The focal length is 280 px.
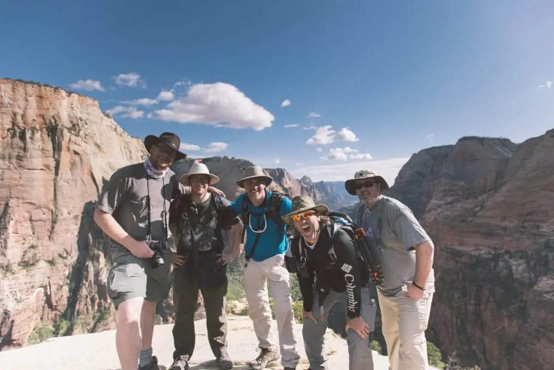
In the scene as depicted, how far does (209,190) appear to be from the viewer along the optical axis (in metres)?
4.23

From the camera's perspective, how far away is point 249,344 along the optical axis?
5.64 meters

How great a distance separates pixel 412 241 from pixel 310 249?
1.14m

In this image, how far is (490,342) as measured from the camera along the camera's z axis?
3253 cm

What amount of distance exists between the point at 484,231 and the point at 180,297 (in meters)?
46.9

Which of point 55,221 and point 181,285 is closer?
point 181,285

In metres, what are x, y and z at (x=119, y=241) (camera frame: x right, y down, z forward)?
(-1.72, 0.62, 3.07)

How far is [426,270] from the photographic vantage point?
3096mm

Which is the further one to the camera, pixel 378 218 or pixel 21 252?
pixel 21 252

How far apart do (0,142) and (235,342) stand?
165 feet

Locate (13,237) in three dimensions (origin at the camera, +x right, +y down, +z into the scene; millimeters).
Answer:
(-34472, 6858, 36938)

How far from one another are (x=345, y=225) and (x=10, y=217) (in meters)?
49.6

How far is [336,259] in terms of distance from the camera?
10.5 ft

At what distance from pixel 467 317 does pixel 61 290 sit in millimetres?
53209

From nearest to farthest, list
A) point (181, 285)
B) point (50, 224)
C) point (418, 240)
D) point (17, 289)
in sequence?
point (418, 240) < point (181, 285) < point (17, 289) < point (50, 224)

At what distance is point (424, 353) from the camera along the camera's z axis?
10.9 ft

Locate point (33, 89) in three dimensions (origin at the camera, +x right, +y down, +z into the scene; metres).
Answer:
(-35.28, -13.72, 40.81)

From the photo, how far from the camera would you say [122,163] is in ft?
169

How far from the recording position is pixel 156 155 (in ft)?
11.3

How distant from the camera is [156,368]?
3654 millimetres

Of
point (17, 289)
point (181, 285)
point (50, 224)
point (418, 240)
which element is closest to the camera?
point (418, 240)

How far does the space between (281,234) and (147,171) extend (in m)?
1.98

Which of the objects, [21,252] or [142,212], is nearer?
[142,212]
